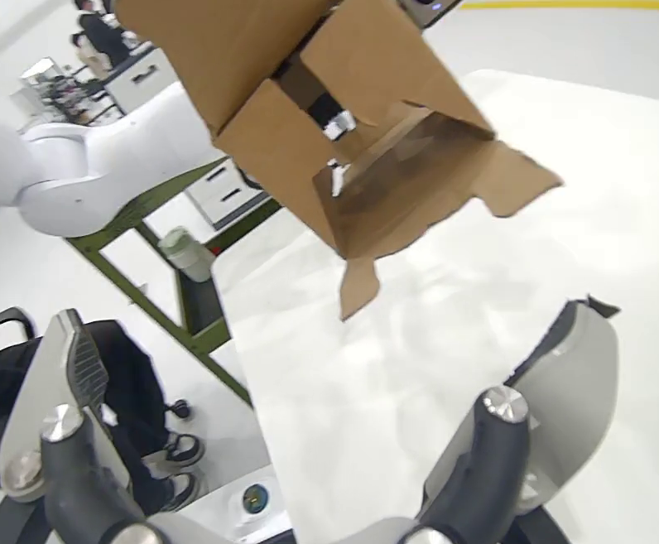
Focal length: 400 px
Q: Now determine: point x=454, y=231 or point x=589, y=412, which is farther from the camera? Answer in JSON.
A: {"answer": "point x=454, y=231"}
Q: By what amount is point x=553, y=514 deeper than point x=353, y=209, in meters? Round it. Answer in JSON.
A: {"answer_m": 0.08}
Q: Less than 0.8 metres between the lens and point x=464, y=382? Answer in JSON.
A: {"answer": true}
Q: How far is point x=489, y=293 from point x=589, y=412, in meters? Round it. Answer in JSON.
A: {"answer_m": 0.35}
Q: Work out how far point x=489, y=293 is from the camera's viewpoint. Report lengths in meters. Round it. Answer in JSON.
A: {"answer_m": 0.41}
